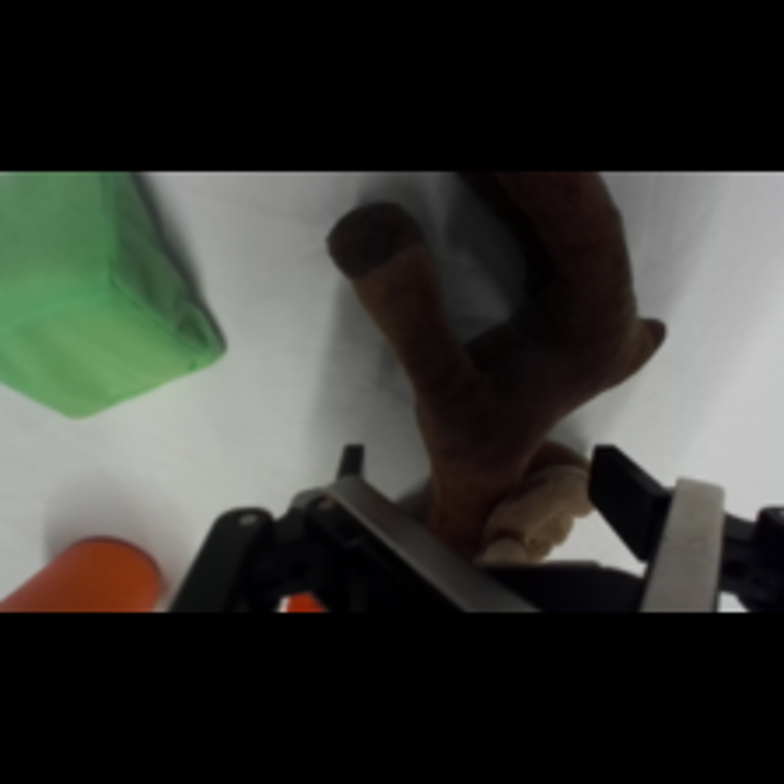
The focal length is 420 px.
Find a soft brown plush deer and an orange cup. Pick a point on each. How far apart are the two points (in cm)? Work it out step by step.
Soft brown plush deer: pixel (488, 407), depth: about 16.4 cm
Orange cup: pixel (96, 575), depth: about 20.8 cm
Difference across the image: about 20.1 cm
Depth difference = 20.8 - 16.4 = 4.4 cm
Straight-line distance = sqrt(difference across the image^2 + depth difference^2) = sqrt(20.1^2 + 4.4^2) = 20.6 cm
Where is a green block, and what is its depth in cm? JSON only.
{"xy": [96, 316], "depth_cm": 15.2}
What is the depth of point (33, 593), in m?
0.191
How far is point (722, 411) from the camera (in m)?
0.226
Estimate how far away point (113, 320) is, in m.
0.155
